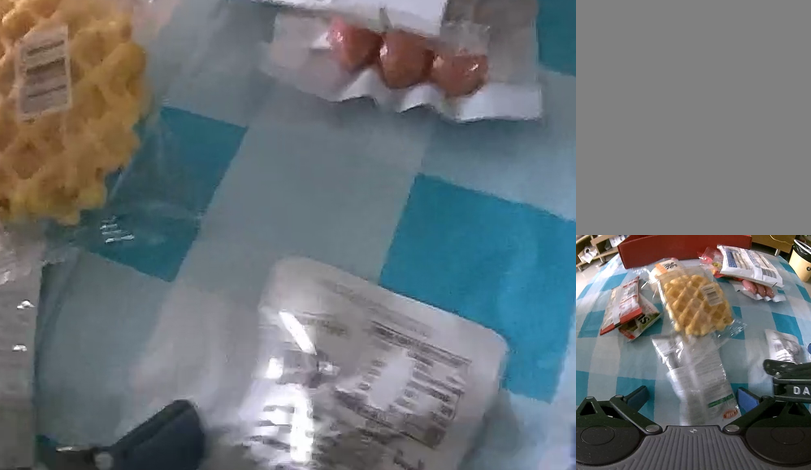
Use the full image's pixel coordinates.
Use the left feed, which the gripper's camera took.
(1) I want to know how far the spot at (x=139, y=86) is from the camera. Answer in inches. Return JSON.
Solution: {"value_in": 6.9}
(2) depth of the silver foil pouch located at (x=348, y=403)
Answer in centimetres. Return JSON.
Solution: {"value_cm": 14.9}
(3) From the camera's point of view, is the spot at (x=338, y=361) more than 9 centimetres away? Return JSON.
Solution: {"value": true}
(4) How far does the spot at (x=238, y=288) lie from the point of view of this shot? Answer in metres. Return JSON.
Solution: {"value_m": 0.168}
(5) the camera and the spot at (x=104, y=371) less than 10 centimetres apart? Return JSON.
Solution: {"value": false}
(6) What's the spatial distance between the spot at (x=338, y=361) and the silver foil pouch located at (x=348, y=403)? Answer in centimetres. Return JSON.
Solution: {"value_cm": 1.1}
